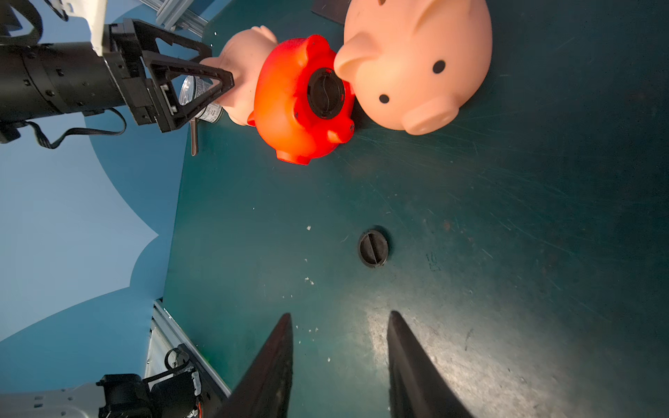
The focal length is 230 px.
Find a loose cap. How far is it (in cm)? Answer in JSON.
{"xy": [373, 248], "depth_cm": 24.2}
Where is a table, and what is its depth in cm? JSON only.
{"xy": [506, 217], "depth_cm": 17.9}
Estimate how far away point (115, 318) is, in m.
0.58
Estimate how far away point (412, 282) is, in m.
0.22
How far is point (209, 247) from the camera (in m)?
0.47
